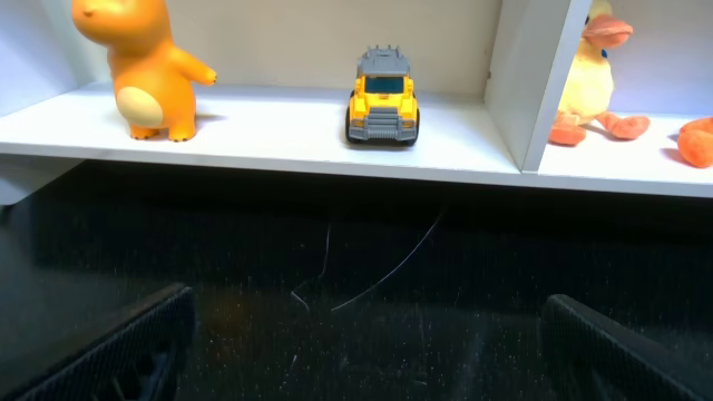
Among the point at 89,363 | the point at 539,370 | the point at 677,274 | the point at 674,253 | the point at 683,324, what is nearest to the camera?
the point at 89,363

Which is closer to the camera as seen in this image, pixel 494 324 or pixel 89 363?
pixel 89 363

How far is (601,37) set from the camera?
0.305 m

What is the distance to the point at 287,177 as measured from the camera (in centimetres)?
45.8

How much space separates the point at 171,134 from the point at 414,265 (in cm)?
25.2

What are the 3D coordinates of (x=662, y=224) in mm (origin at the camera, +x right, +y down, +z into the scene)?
(328, 24, 373)

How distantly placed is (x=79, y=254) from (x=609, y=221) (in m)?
0.534

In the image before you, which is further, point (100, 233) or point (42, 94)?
point (42, 94)

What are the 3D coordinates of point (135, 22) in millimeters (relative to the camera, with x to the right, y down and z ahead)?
(-159, -133, 266)

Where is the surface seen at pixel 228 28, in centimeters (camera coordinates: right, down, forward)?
(-14.6, -21.1, 43.8)

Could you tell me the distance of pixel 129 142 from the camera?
0.332 metres

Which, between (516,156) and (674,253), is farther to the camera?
(674,253)

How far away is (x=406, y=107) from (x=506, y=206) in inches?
7.45

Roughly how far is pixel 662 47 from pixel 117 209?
0.602 m

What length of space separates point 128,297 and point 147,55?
0.199m

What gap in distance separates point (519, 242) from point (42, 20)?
599 millimetres

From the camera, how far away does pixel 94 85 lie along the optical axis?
487 mm

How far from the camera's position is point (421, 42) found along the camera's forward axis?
0.415 metres

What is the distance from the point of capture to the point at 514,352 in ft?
0.831

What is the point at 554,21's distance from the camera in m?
0.243

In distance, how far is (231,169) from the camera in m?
0.475

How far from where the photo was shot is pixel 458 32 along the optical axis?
403 mm

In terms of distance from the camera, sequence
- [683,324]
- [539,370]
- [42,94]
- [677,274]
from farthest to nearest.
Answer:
[42,94]
[677,274]
[683,324]
[539,370]
